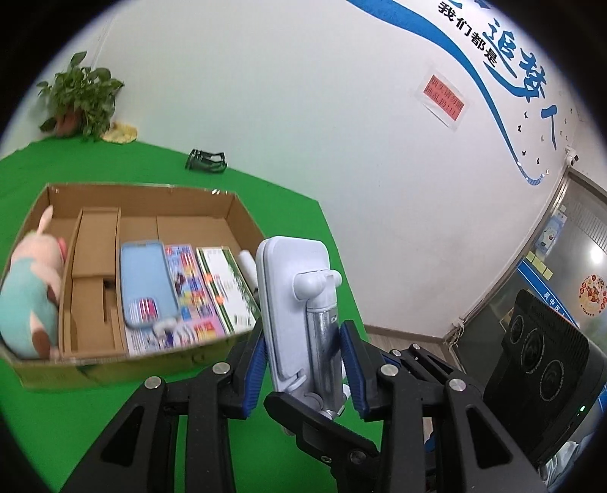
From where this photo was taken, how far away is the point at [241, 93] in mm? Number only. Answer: 737
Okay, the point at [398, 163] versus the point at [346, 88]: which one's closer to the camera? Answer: point at [346, 88]
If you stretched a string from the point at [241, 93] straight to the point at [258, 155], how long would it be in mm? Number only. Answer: 293
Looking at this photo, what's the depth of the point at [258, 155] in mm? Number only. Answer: 907
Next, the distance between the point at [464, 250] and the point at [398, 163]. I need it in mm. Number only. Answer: 822
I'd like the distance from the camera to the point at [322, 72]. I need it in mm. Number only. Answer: 713
